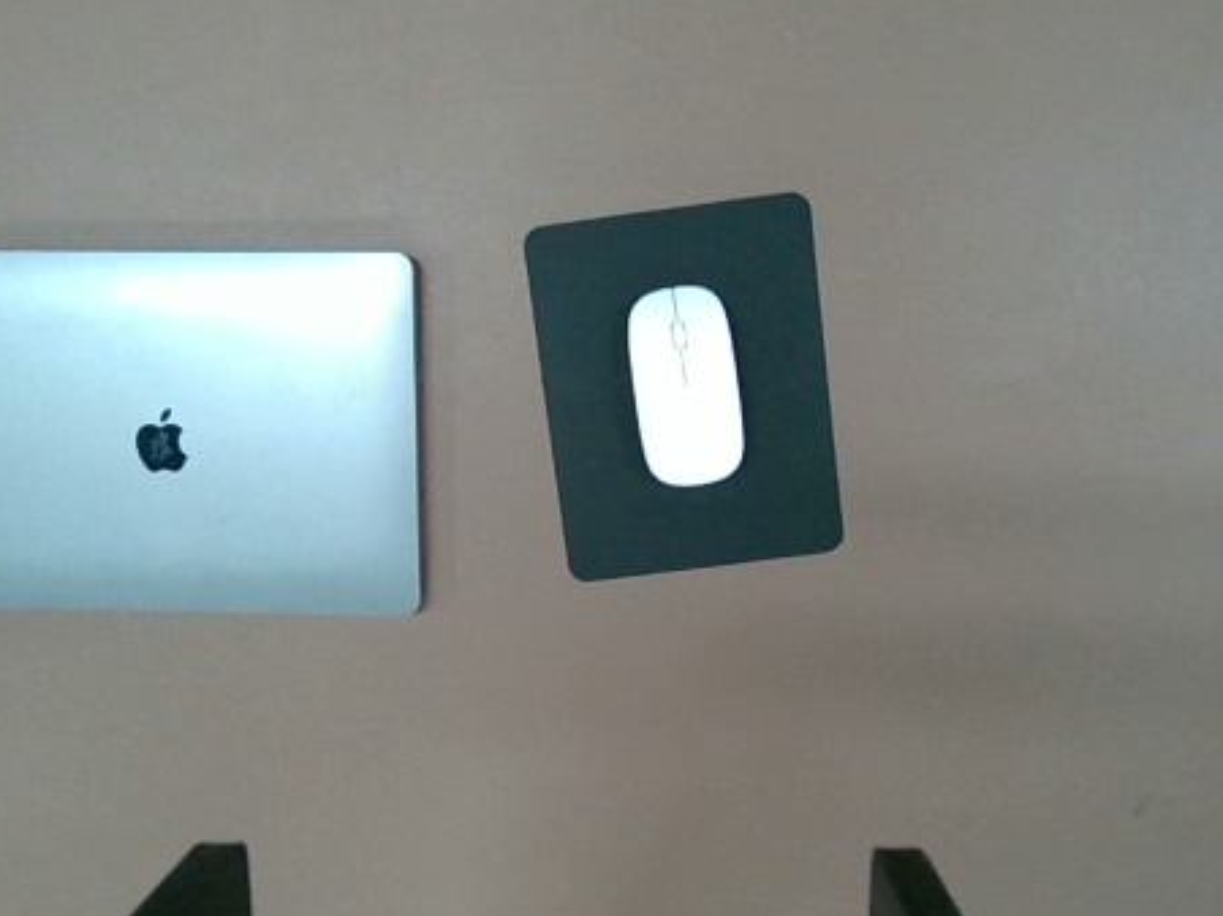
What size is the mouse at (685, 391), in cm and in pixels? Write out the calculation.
Real span ≈ 11.3 cm
Edges: (671, 286), (699, 485)
Apparent span = √((699 − 671)² + (485 − 286)²) = 201 px
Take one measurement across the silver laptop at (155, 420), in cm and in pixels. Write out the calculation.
Real span ≈ 21.0 cm
Edges: (154, 609), (157, 252)
Apparent span = √((157 − 154)² + (609 − 252)²) = 357 px
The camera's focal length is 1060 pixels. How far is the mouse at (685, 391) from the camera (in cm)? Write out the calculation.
Distance = focal length × real span ÷ apparent span = 1060 × 11.3 ÷ 201 = 59.6 cm
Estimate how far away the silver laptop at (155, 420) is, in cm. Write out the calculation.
Distance = focal length × real span ÷ apparent span = 1060 × 21.0 ÷ 357 = 62.4 cm
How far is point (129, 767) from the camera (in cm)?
65.3
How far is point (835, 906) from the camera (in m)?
0.661
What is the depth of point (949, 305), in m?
0.605
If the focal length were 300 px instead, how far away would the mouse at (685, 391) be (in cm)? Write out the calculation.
Distance = focal length × real span ÷ apparent span = 300 × 11.3 ÷ 201 = 16.9 cm
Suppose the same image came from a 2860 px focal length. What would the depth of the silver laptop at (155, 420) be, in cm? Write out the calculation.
Distance = focal length × real span ÷ apparent span = 2860 × 21.0 ÷ 357 = 168.2 cm
